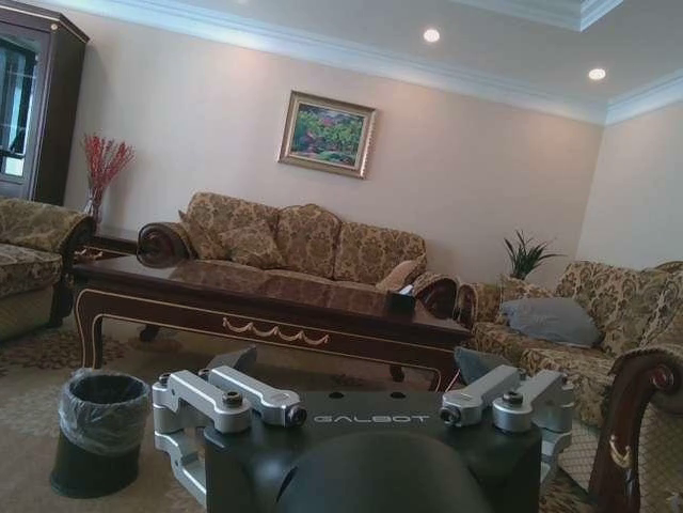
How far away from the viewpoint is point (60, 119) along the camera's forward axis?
341.1cm

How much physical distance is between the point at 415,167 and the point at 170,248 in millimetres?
2261

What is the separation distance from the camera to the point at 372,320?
1.777 m

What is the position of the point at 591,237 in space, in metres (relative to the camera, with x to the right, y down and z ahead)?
(2.385, -0.199, 3.873)

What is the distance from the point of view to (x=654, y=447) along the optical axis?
1.352m

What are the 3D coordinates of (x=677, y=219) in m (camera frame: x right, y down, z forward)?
(2.479, -0.287, 3.012)

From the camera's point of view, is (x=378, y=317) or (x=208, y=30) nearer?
(x=378, y=317)

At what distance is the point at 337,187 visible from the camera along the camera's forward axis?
3839 mm

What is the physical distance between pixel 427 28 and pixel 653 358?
9.427 feet

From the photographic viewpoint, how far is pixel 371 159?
3839mm

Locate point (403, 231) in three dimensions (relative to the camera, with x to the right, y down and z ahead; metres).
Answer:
(0.632, -0.259, 3.907)

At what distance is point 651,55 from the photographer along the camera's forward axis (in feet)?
9.943

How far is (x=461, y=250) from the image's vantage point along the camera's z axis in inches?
155.75

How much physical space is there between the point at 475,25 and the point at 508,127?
3.699ft

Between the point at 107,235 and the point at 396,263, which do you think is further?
the point at 396,263

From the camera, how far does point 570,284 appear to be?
107.46 inches

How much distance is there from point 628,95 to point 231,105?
11.581 feet

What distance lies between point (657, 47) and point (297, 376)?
3.332 m

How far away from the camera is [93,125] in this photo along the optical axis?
3.653 m

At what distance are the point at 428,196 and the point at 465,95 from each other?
0.985m

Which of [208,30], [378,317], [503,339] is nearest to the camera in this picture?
[378,317]

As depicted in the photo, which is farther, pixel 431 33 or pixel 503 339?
pixel 431 33

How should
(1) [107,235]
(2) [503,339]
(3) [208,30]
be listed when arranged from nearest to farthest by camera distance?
(2) [503,339]
(1) [107,235]
(3) [208,30]
